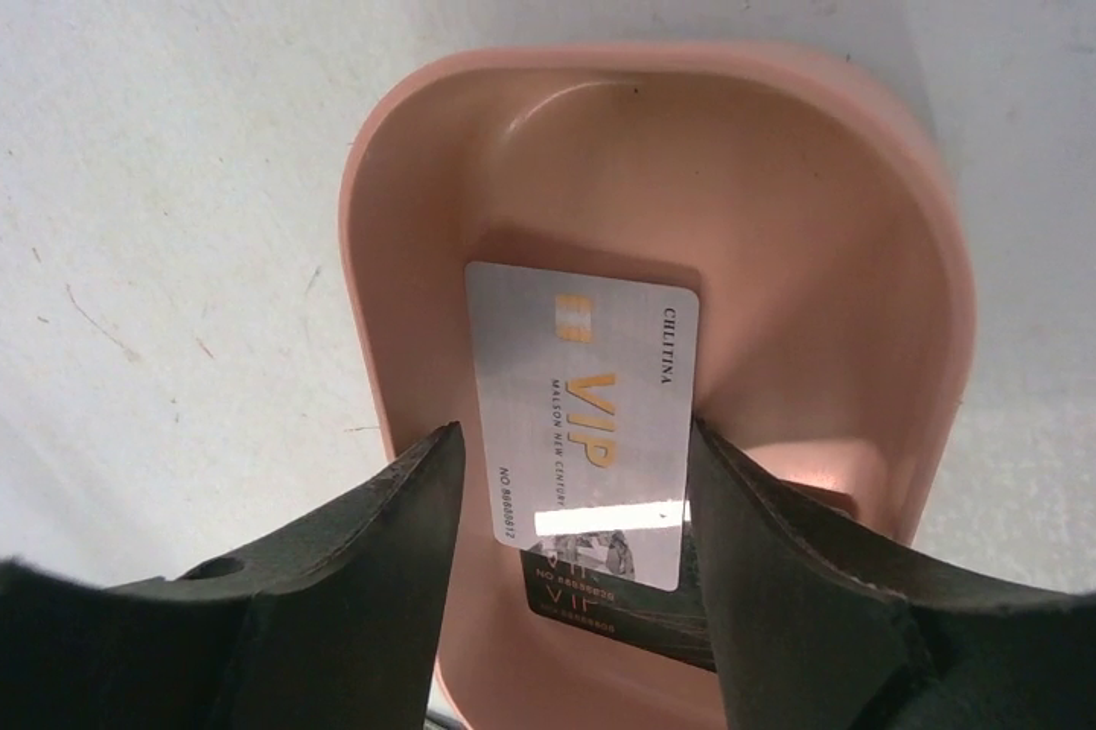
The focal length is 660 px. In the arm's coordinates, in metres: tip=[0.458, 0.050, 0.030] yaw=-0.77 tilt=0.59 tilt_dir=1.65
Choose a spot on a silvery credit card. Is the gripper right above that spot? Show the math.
Silvery credit card: at (582, 338)
Where the gripper would land: (587, 424)
Gap right in the image ≈ -0.002 m
Gap up in the image ≈ 0.022 m
Image right, in the arm's axes = (cos(yaw), sin(yaw)) = (cos(-0.77), sin(-0.77)) = (0.718, -0.696)
Image up, in the arm's axes = (-sin(yaw), cos(yaw)) = (0.696, 0.718)
Move = gap right × image right + gap up × image up = -0.002 × (0.718, -0.696) + 0.022 × (0.696, 0.718) = (0.014, 0.017) m
Goal = tip + move = (0.458, 0.050) + (0.014, 0.017) = (0.472, 0.067) m
Distance to move = √(0.014² + 0.017²) = 0.022 m
Lined up (within 0.02 m)? 0.022 ≥ 0.02, so no
